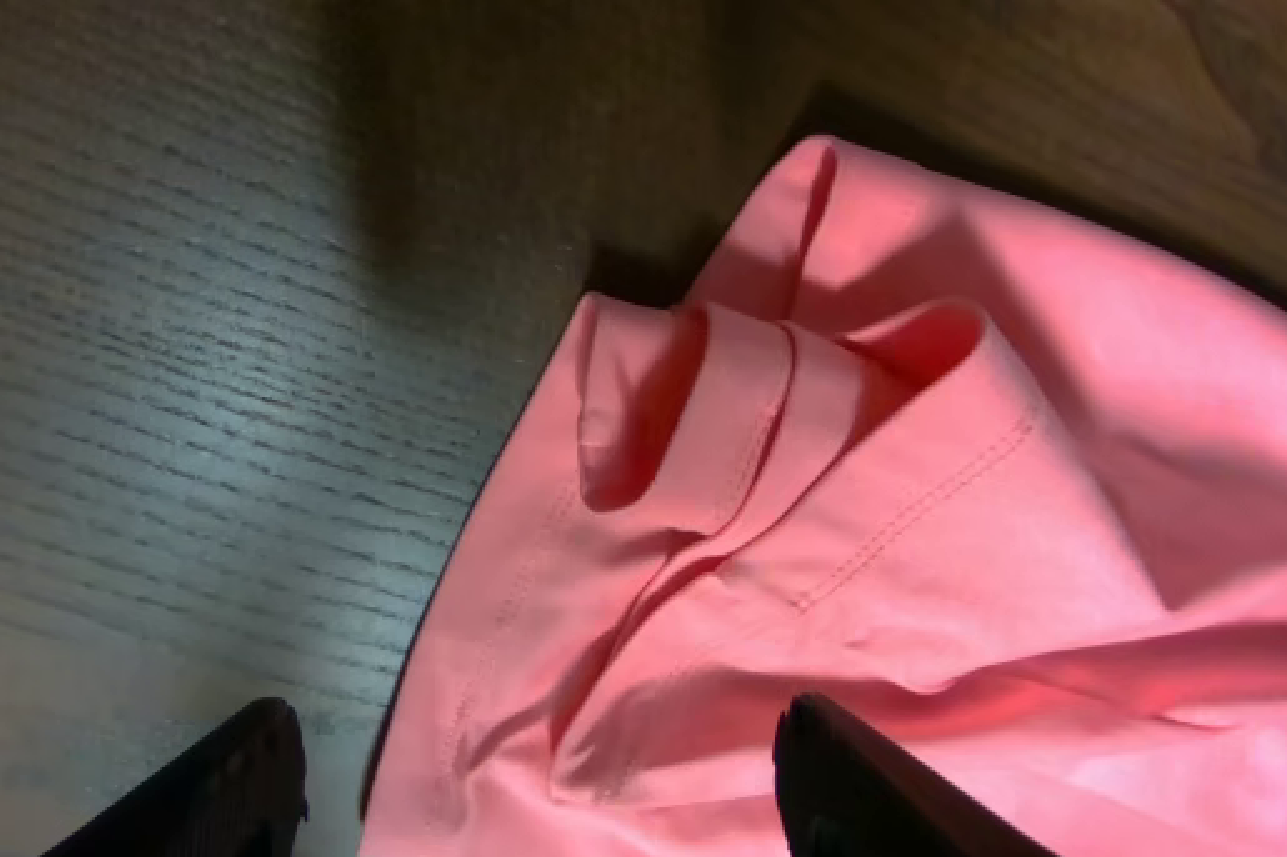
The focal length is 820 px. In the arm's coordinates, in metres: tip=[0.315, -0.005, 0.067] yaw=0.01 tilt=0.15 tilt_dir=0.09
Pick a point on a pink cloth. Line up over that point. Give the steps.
Pink cloth: at (920, 483)
Going straight down, the gripper lands at: (478, 447)
Gap right in the picture ≈ 0.080 m
Gap up in the picture ≈ 0.002 m
Picture right, in the arm's axes = (cos(yaw), sin(yaw)) = (cos(0.01), sin(0.01)) = (1.000, 0.010)
Picture up, in the arm's axes = (-sin(yaw), cos(yaw)) = (-0.010, 1.000)
Move = gap right × picture right + gap up × picture up = 0.080 × (1.000, 0.010) + 0.002 × (-0.010, 1.000) = (0.080, 0.003) m
Goal = tip + move = (0.315, -0.005) + (0.080, 0.003) = (0.395, -0.002) m
Distance to move = √(0.080² + 0.003²) = 0.080 m
Lined up before the move (within 0.02 m)? 0.080 ≥ 0.02, so no
